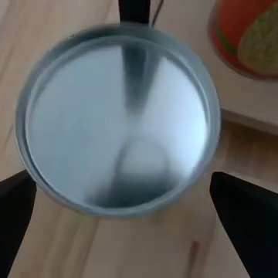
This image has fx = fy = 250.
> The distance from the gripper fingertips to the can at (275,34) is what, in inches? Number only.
3
